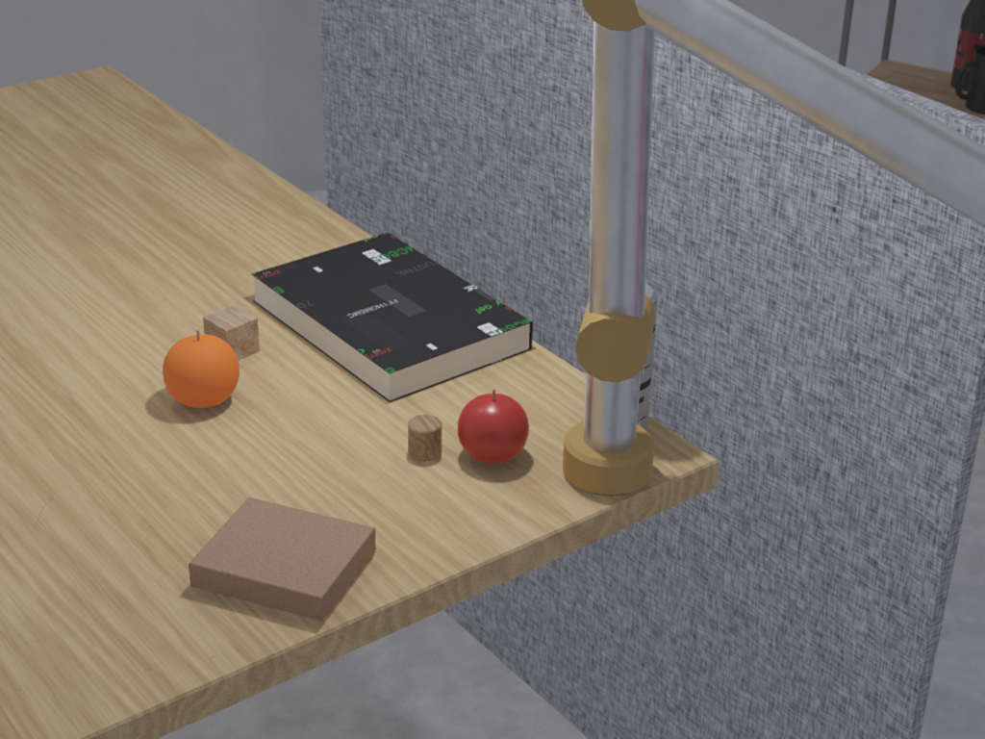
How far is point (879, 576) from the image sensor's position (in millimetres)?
1790

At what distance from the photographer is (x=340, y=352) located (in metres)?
1.526

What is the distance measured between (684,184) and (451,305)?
41.3 centimetres

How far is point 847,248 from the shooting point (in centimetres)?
168.4

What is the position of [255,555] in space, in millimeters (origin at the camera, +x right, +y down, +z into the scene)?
(-180, 141, 1239)

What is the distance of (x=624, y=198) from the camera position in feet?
4.049

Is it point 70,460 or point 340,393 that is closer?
point 70,460

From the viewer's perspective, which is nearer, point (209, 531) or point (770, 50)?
point (770, 50)

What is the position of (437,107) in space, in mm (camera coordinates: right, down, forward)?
(-75, -357, 2227)

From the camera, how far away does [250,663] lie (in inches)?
45.93

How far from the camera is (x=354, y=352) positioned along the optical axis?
1.505 m

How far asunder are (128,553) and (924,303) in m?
0.819

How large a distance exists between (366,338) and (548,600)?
95.0cm

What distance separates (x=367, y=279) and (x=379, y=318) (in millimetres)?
81

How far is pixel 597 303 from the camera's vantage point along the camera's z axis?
1286 mm

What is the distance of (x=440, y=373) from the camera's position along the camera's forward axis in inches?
59.23

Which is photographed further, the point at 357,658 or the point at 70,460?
the point at 357,658

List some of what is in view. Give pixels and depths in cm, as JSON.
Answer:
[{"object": "cube", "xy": [234, 330], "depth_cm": 152.0}, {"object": "book", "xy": [391, 315], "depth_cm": 155.5}]
